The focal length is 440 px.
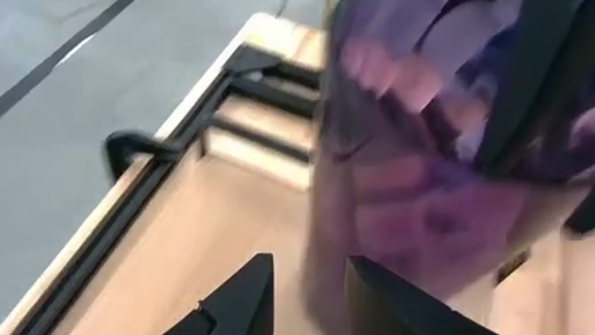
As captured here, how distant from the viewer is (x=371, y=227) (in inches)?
4.76

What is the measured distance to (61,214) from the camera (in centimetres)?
129.9

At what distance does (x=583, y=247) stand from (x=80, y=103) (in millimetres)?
1632

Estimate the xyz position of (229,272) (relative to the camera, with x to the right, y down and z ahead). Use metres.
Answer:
(-0.038, 0.058, 0.239)

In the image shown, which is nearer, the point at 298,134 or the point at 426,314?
the point at 426,314

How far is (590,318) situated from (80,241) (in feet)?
1.559

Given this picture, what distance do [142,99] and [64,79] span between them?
0.334m

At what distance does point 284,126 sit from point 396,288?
44.1cm

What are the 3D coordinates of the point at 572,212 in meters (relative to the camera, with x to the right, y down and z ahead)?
(0.057, 0.010, 0.094)

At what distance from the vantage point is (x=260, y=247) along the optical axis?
25.2cm

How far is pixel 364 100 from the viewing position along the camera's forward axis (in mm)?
106

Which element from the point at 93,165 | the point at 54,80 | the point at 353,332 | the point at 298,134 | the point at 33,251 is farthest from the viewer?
the point at 54,80

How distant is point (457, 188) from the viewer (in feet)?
0.329

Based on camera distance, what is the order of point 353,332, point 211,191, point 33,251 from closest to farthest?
point 353,332 → point 211,191 → point 33,251

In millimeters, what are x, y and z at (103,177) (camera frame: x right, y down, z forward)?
(-639, 33, 1403)

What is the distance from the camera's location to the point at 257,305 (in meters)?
0.075

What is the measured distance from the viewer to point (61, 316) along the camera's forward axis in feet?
1.121

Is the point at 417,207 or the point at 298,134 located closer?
the point at 417,207

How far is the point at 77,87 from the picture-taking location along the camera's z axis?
166.5cm

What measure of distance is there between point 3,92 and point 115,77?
412mm

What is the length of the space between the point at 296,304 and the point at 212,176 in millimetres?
101

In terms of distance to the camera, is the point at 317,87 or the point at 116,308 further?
the point at 317,87

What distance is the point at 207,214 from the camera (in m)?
0.263
